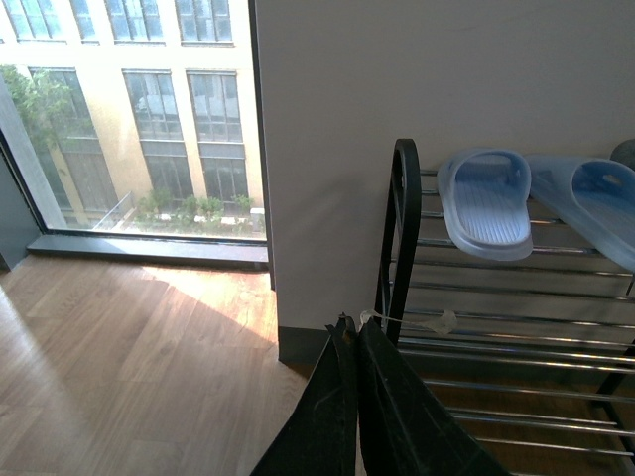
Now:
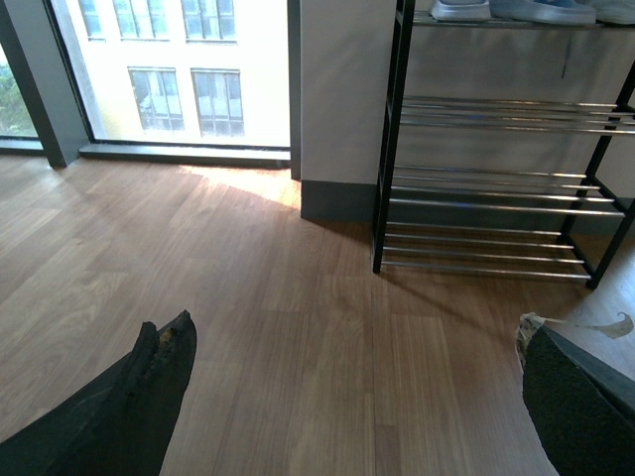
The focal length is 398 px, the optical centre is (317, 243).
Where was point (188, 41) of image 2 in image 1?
[183, 43]
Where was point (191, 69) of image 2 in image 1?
[187, 71]
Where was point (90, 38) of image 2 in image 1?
[84, 40]
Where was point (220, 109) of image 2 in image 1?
[216, 112]
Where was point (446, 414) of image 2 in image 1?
hidden
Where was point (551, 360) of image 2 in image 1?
on the gripper
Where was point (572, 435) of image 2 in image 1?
on the gripper
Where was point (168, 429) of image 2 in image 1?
on the gripper
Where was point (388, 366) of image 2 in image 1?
hidden
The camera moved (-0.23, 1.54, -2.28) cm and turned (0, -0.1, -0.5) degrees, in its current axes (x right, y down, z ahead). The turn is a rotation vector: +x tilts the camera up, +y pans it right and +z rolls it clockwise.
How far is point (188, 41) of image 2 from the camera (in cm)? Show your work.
Match in image 1: (183, 43)
Lens distortion: small
Without the rotation = (183, 43) rotated by (0, 0.1, 0.5) degrees = (186, 42)
Disparity in x = 186 − 188 = -2 px, too small to triangulate
Depth by eye ≈ 146.2 cm
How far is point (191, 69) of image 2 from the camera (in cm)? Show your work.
Match in image 1: (187, 71)
Lens distortion: small
Without the rotation = (187, 71) rotated by (0, 0.1, 0.5) degrees = (189, 70)
Disparity in x = 189 − 191 = -2 px, too small to triangulate
Depth by eye ≈ 151.7 cm
